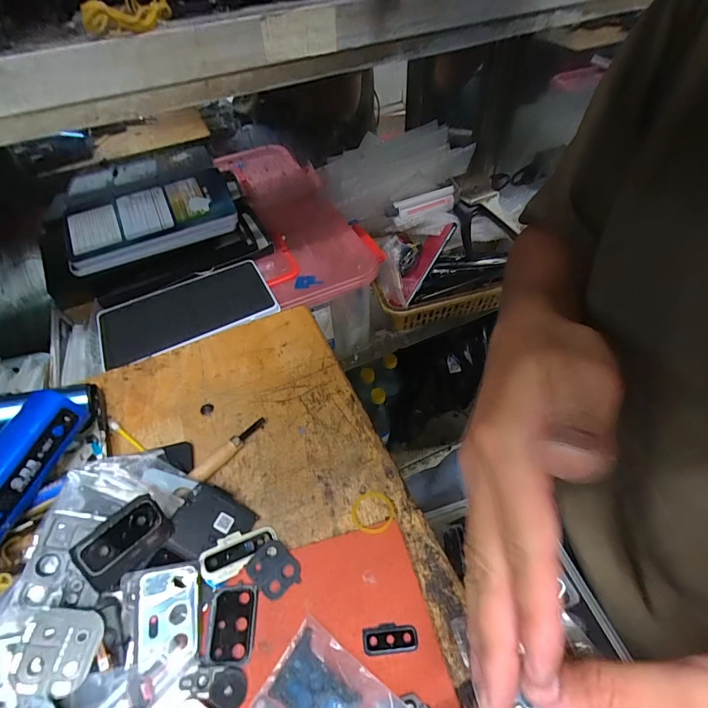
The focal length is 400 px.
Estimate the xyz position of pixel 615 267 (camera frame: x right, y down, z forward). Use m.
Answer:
(0.172, -0.057, 0.265)

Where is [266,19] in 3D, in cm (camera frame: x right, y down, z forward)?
(-4.9, -18.8, 22.8)

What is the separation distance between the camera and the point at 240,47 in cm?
23.3

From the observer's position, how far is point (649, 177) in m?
0.23

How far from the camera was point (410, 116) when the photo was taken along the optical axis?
0.81 metres

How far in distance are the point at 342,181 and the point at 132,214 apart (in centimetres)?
27.3

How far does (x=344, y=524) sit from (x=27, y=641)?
0.555 ft

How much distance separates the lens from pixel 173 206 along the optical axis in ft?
1.49

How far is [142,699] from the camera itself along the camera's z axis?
20.1 centimetres

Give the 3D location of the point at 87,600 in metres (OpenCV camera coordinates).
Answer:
(-0.144, 0.133, 0.218)

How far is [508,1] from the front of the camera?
11.00 inches

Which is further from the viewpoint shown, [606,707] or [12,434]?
[12,434]

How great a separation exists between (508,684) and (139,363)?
0.35m

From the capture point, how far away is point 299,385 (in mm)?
340

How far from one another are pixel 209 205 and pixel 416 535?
1.282 feet

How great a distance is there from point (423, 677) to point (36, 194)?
721 millimetres

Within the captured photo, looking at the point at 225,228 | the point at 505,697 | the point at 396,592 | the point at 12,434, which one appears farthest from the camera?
the point at 225,228

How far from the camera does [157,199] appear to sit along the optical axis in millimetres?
456

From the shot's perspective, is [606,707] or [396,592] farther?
[396,592]

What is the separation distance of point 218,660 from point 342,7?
37.6cm

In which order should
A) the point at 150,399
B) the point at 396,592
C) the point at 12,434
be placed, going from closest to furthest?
the point at 396,592
the point at 12,434
the point at 150,399

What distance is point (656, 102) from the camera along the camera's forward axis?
0.23 m

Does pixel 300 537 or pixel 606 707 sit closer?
pixel 606 707
